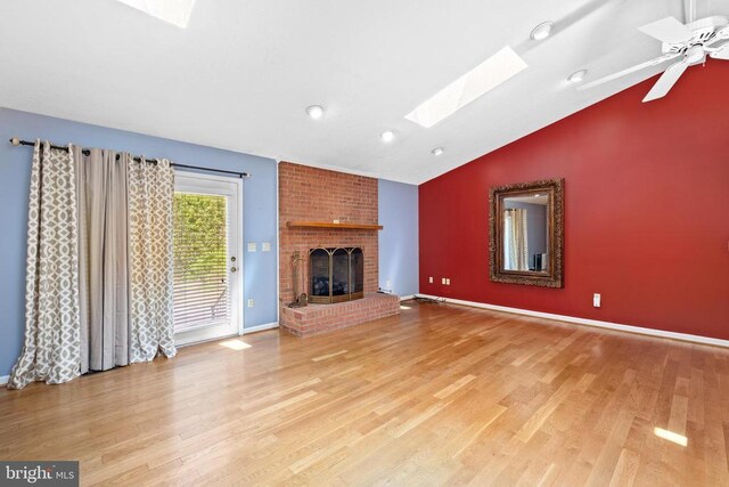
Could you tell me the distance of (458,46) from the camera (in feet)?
8.80

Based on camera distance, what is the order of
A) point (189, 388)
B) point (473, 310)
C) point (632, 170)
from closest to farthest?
point (189, 388) → point (632, 170) → point (473, 310)

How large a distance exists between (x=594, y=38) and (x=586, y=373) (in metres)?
3.02

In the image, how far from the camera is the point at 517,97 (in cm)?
366

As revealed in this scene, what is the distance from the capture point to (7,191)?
259cm

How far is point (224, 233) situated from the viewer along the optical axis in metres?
3.82

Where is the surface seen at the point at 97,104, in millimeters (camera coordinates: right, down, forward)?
(-2262, -1177, 2703)

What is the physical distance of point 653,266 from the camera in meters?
3.79

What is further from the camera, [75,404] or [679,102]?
[679,102]

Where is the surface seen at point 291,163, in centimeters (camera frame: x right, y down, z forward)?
(-101, -110, 441)

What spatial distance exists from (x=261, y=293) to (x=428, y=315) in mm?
2481

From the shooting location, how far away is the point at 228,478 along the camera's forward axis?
5.20 feet

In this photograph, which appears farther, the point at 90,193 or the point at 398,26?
the point at 90,193

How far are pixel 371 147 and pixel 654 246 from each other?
365 cm

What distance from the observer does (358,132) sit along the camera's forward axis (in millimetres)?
3914

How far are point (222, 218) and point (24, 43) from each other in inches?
80.6

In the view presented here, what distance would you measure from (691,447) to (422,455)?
1518 millimetres

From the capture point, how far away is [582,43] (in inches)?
117

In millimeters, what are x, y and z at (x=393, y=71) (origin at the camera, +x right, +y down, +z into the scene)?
(261, -1548, 2873)

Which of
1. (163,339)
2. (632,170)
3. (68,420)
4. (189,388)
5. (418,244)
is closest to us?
(68,420)

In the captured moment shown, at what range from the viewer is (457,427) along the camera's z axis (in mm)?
2008

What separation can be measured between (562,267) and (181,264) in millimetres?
4866

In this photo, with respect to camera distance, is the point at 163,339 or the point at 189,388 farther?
the point at 163,339
